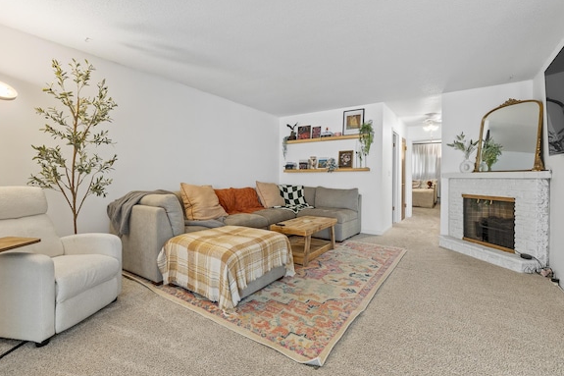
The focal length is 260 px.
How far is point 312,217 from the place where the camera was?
155 inches

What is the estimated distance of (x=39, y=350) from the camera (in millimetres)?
1547

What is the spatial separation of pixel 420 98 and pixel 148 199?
4441 mm

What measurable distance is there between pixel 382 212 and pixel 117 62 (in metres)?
4.58

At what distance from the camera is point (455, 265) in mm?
3199

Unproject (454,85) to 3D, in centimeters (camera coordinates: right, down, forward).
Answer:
(250, -149, 386)

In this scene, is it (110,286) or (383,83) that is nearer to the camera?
(110,286)

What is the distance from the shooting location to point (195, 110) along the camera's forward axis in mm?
3953

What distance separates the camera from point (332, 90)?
4.05 meters

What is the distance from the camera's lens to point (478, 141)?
12.9 feet

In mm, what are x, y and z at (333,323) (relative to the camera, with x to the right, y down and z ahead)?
(358, 964, 1913)

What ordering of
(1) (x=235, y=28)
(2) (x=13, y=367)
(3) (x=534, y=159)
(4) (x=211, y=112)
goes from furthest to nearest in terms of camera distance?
1. (4) (x=211, y=112)
2. (3) (x=534, y=159)
3. (1) (x=235, y=28)
4. (2) (x=13, y=367)

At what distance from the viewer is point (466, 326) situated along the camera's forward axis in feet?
6.28

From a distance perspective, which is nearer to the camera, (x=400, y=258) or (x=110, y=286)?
(x=110, y=286)

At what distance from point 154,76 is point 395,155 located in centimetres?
495

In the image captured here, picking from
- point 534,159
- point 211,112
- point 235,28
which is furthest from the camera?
point 211,112

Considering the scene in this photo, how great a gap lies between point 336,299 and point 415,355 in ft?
2.48

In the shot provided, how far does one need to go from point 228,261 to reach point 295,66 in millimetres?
2385

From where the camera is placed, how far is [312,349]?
1620 mm

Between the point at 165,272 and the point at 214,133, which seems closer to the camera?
the point at 165,272

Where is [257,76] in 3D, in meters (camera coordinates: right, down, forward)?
(-0.33, -1.49, 3.43)

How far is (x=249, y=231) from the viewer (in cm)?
264

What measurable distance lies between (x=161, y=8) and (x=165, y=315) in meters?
2.36
